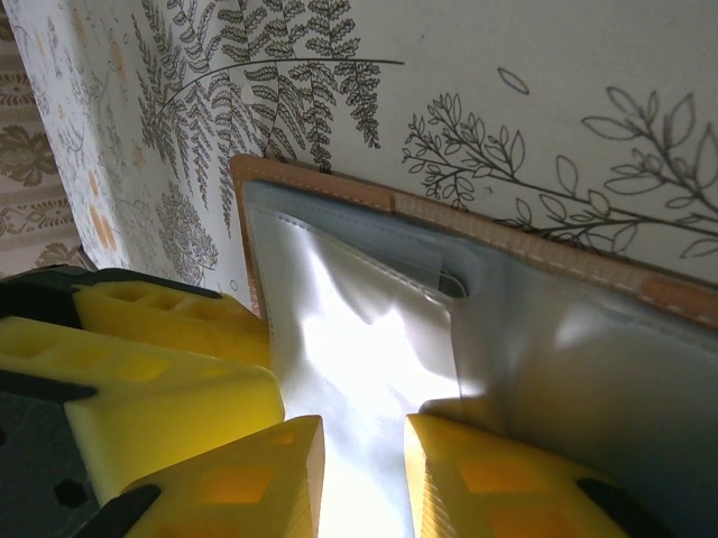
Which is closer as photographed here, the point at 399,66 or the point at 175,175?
the point at 399,66

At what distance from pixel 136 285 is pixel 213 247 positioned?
0.143ft

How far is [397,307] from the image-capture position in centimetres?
8.7

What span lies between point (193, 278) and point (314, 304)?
117 millimetres

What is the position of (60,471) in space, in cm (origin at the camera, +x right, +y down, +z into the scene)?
(-5.4, 3.6, 7.7)

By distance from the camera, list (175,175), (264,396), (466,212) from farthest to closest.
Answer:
(175,175) → (264,396) → (466,212)

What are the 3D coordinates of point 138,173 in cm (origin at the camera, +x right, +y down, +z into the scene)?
(-11.4, -4.9, 22.2)

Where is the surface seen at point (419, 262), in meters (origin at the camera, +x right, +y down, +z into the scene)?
(0.010, -0.001, 0.081)

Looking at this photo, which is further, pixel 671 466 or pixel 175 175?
pixel 175 175

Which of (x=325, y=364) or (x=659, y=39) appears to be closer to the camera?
(x=659, y=39)

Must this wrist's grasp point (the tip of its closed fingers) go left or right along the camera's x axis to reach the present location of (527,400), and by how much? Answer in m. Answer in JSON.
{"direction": "right", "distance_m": 0.027}

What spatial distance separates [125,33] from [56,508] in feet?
0.563

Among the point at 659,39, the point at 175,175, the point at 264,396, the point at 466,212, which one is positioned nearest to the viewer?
the point at 659,39

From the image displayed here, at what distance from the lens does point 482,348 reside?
7.6 centimetres

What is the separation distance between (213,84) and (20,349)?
0.281ft

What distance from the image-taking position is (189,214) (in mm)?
181

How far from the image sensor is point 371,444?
112 mm

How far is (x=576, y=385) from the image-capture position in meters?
0.065

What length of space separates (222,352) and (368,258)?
54 millimetres

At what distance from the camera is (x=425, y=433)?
80 mm

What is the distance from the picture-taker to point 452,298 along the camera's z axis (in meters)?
0.077

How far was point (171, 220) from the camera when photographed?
20.3cm

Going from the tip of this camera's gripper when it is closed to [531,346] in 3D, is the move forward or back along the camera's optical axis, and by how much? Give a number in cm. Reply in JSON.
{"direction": "back", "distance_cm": 2.4}

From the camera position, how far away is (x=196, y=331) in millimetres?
115

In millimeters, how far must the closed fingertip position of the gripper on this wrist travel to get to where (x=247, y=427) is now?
26

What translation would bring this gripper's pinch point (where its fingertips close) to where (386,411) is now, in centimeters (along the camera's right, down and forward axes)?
(0.4, -0.2, 0.9)

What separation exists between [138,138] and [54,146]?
0.307 metres
